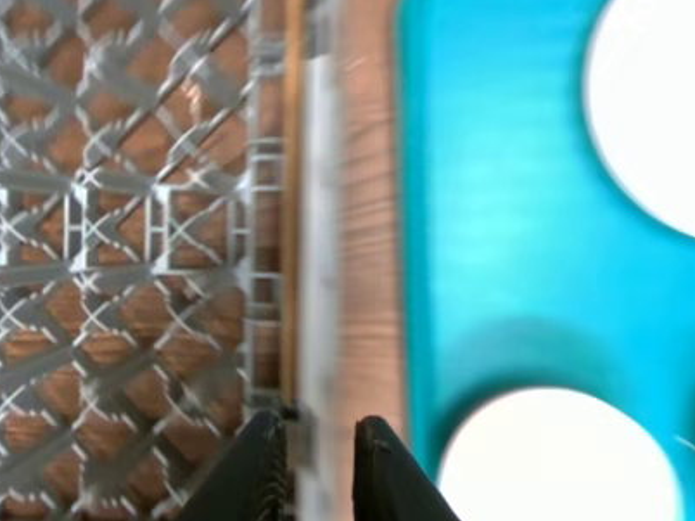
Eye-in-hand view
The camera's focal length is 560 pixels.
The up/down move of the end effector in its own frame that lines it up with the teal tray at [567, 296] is 11.1 centimeters down.
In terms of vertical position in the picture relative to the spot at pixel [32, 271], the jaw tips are further down.
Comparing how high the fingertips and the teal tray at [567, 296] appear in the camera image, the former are lower.
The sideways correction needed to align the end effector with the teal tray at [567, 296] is 15.2 centimeters right.
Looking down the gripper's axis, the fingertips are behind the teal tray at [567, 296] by 22.5 centimeters.
